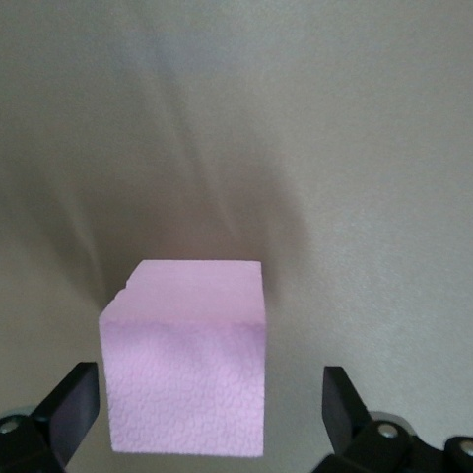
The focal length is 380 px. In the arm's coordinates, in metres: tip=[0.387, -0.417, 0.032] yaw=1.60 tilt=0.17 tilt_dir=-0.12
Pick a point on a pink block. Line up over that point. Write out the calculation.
Pink block: at (185, 369)
Going straight down, the gripper lands at: (211, 385)
Offset right in the image: about -0.006 m
Offset up in the image: about 0.025 m
Image right, in the arm's axes = (cos(yaw), sin(yaw)) = (cos(1.60), sin(1.60)) = (-0.029, 1.000)
Image up, in the arm's axes = (-sin(yaw), cos(yaw)) = (-1.000, -0.029)
Move = offset right * image right + offset up * image up = -0.006 * (-0.029, 1.000) + 0.025 * (-1.000, -0.029) = (-0.025, -0.007) m
Target = tip + move = (0.387, -0.417) + (-0.025, -0.007) = (0.362, -0.424) m
Length of the move = sqrt((-0.025)^2 + (-0.007)^2) = 0.026 m
Already lined up (within 0.02 m)? 0.026 >= 0.02, so no
